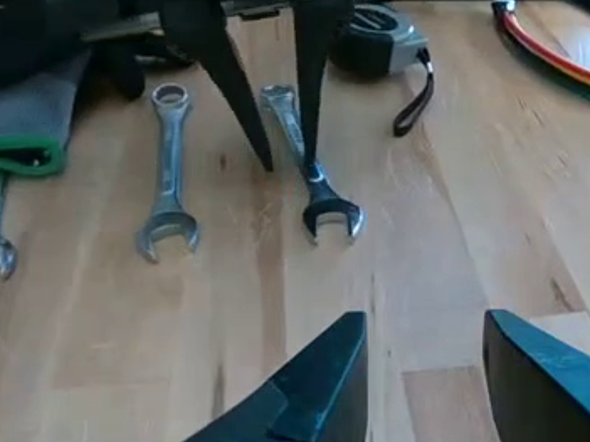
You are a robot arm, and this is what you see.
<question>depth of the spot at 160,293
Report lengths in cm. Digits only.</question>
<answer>24.4</answer>
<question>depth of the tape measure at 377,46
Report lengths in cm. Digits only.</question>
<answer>34.8</answer>
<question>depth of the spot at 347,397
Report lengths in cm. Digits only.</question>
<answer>7.5</answer>
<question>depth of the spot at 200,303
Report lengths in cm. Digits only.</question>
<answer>23.8</answer>
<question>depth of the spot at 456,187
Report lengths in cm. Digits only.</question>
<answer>28.4</answer>
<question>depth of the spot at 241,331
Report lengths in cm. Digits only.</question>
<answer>22.6</answer>
